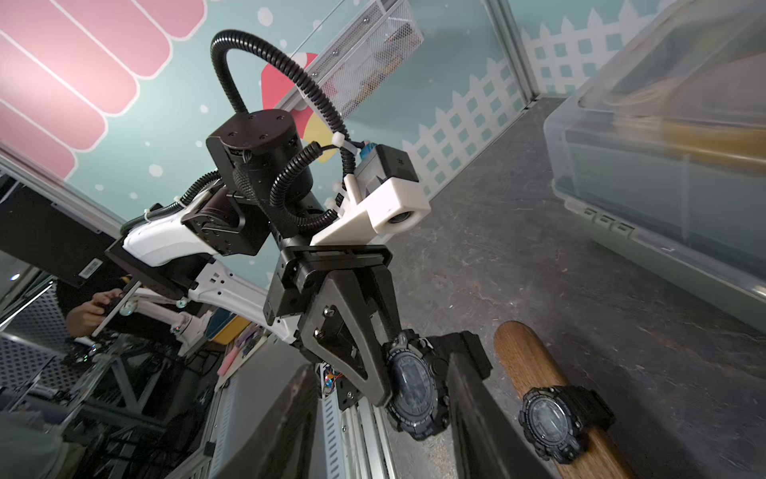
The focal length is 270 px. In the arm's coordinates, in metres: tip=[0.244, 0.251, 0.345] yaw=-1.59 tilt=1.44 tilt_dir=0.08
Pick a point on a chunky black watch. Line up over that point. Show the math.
Chunky black watch: at (559, 410)
Spot straight below the gripper: below the picture
Offset right in the picture ≈ 0.034 m
Offset up in the picture ≈ 0.062 m
Picture right, in the arm's axes = (cos(yaw), sin(yaw)) = (cos(-1.59), sin(-1.59)) = (-0.019, -1.000)
Picture up, in the arm's axes = (-sin(yaw), cos(yaw)) = (1.000, -0.019)
Move = offset right × picture right + offset up × picture up = 0.034 × (-0.019, -1.000) + 0.062 × (1.000, -0.019) = (0.061, -0.035) m
New position = tip + move = (0.244, 0.251) + (0.061, -0.035) = (0.305, 0.216) m
Length of the move = √(0.061² + (-0.035)²) = 0.070 m
Already lined up (within 0.02 m)? 0.070 ≥ 0.02, so no
